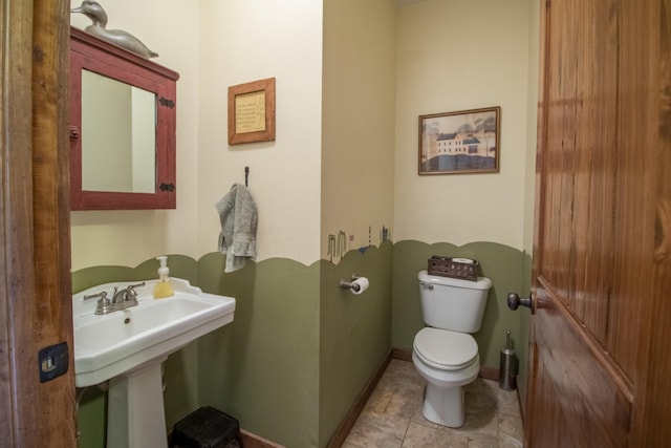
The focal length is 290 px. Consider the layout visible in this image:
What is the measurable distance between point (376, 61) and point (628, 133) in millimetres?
1703

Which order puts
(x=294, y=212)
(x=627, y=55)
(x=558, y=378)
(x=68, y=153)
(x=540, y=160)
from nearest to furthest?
(x=627, y=55), (x=68, y=153), (x=558, y=378), (x=540, y=160), (x=294, y=212)

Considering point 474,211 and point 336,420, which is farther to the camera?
point 474,211

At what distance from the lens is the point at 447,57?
2.08 m

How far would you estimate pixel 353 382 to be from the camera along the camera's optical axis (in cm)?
167

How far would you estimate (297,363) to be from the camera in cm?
133

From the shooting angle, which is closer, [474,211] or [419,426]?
[419,426]

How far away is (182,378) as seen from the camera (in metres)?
1.53

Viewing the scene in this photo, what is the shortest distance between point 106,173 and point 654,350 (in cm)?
157

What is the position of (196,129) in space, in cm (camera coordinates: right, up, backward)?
(-73, 50, -155)

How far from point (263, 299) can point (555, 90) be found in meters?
1.32

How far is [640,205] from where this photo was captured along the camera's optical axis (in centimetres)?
36

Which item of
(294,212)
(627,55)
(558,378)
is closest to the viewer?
(627,55)

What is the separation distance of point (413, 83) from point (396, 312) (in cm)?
175

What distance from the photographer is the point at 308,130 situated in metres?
1.26

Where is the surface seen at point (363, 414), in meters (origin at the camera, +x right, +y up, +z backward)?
(0.16, -1.11, -1.71)

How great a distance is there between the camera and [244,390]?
1.47m

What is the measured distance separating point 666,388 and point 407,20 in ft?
8.26

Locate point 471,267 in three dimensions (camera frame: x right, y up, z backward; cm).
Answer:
(90, -28, -194)

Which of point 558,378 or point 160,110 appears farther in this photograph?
point 160,110

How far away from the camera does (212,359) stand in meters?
1.56

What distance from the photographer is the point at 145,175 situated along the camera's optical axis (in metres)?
1.30

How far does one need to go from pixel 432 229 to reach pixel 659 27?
1888 mm
